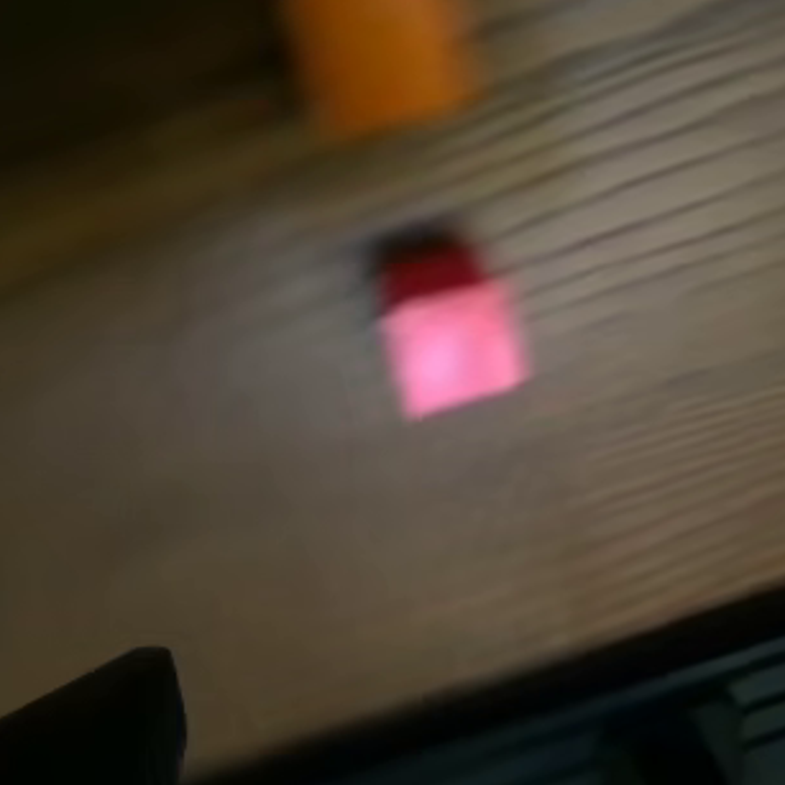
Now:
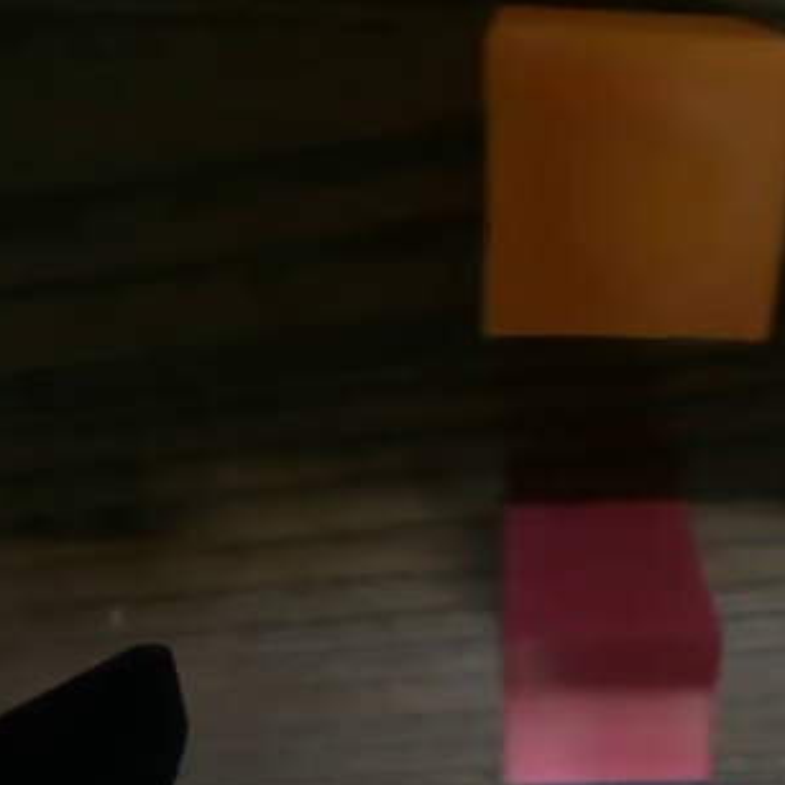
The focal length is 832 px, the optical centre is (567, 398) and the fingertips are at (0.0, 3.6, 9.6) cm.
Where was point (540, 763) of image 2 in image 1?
[423, 364]
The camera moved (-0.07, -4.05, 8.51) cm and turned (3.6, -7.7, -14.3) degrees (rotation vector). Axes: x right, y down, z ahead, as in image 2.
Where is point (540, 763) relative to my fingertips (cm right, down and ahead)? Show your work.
Match in image 1: (423, 364)
Lens distortion: small
With the camera's turn undone = (423, 364) rotated by (-3.6, 7.7, 14.3) degrees = (541, 396)
Disparity in y = 396 − 763 = -367 px
Pixels from centre = 396 − 398 = -2 px
Depth = (focal length × move down − pixels from centre × move ahead) ÷ disparity = (832 × (-4.05) − (-2) × 8.51) ÷ (-367) = (-3369.6 − (-17.02)) ÷ (-367) = -3352.58 ÷ (-367) = 9.1 cm
Right of the camera = (x − centre x) × depth ÷ focal length = (540 − 567) × 9.1 ÷ 832 = -0.3 cm
Down from the camera = (y − centre y) × depth ÷ focal length = (763 − 398) × 9.1 ÷ 832 = 4.0 cm
Offset = (right, down, depth) − fingertips = (-0.3, 4.0, 9.1) − (0.0, 3.6, 9.6) = (-0.3, 0.4, -0.5) cm
Between the fingers? yes
